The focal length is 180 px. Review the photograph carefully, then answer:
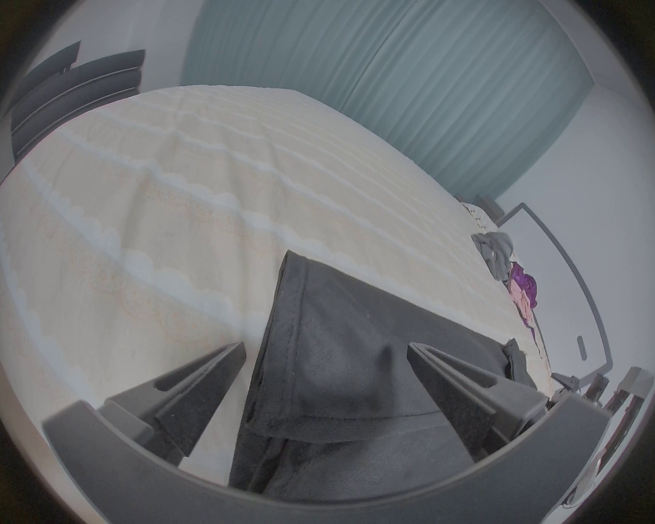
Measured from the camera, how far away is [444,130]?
1051 millimetres

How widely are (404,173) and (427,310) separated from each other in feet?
1.780

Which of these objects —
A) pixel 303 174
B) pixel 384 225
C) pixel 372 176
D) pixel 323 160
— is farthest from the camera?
pixel 372 176

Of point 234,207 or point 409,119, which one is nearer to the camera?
point 234,207

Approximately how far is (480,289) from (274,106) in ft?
2.257

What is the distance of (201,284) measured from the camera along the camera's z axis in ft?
0.293

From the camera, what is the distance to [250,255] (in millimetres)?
116

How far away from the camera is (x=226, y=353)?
2.72 inches

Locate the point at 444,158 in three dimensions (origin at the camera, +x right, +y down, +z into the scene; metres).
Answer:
(1.014, -0.895, 1.212)

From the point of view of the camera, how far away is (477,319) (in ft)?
0.781

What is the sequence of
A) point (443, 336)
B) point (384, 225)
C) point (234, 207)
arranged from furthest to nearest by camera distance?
1. point (384, 225)
2. point (443, 336)
3. point (234, 207)

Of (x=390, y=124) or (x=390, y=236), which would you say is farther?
(x=390, y=124)

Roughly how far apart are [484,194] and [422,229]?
75.02 inches

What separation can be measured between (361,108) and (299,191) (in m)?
1.452

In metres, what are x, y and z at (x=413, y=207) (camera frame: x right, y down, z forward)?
(0.190, -0.120, 0.356)

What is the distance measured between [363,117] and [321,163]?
1.344m

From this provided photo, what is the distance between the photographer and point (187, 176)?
12.2 cm

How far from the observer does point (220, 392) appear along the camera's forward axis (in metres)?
0.060

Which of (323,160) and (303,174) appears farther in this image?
(323,160)

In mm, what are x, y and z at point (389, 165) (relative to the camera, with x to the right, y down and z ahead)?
(193, -297, 488)

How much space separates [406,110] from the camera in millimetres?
1018

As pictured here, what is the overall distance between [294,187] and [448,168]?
5.680ft

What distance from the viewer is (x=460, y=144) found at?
3.573 ft
